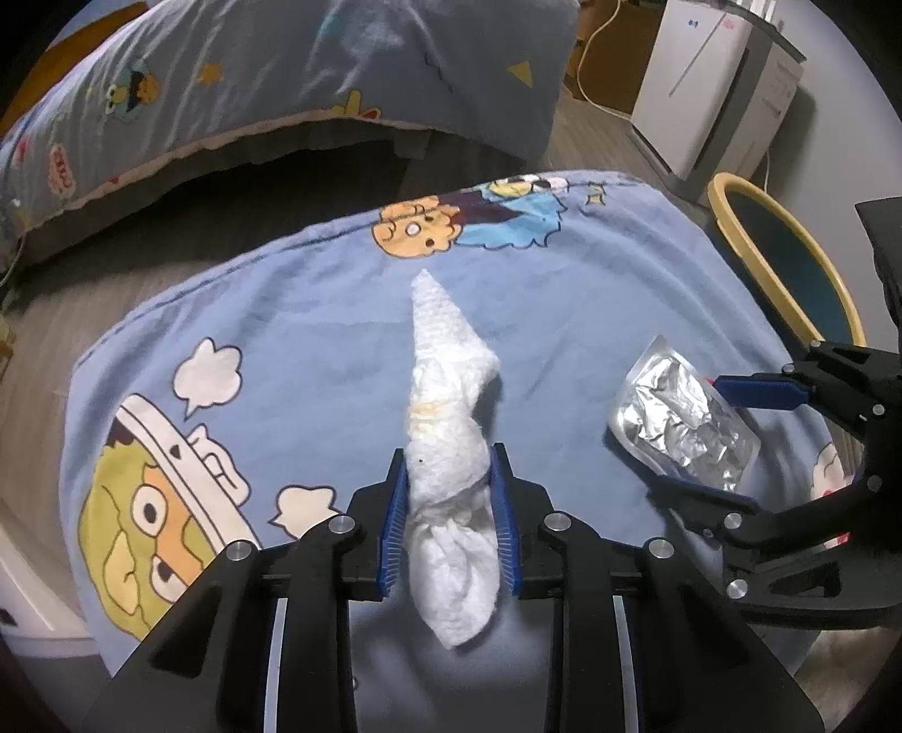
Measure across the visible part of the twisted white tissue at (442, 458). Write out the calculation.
Actual span ≈ 2.6 cm
Opposite edges: (405, 459), (488, 458)
Span in pixels = √((488 - 405)² + (459 - 458)²) = 83 px
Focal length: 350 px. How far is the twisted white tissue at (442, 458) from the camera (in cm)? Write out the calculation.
Depth = focal length × actual span / span in pixels = 350 × 2.6 / 83 = 11.0 cm
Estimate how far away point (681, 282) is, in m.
0.186
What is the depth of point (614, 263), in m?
0.191
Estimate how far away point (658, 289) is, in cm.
18.4
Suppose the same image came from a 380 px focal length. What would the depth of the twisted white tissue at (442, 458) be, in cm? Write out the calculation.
Depth = focal length × actual span / span in pixels = 380 × 2.6 / 83 = 11.9 cm
